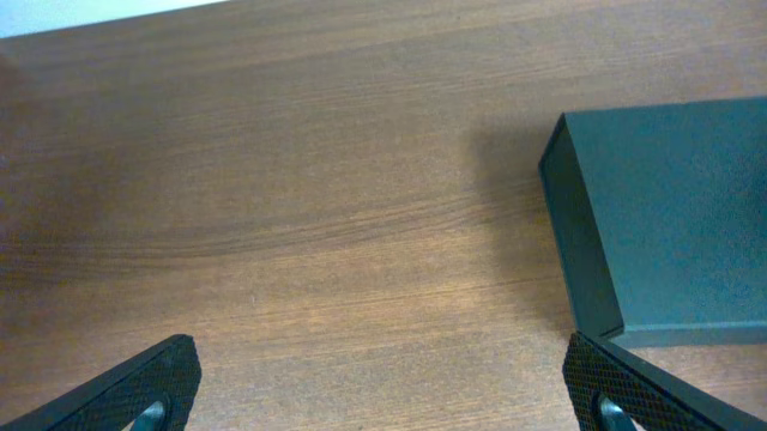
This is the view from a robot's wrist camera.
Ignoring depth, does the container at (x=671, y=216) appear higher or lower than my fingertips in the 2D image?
higher
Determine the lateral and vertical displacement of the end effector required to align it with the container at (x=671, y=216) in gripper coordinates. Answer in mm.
205 millimetres to the right, then 49 millimetres down
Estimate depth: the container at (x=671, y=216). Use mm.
275 millimetres
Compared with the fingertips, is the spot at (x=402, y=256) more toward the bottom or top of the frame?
top
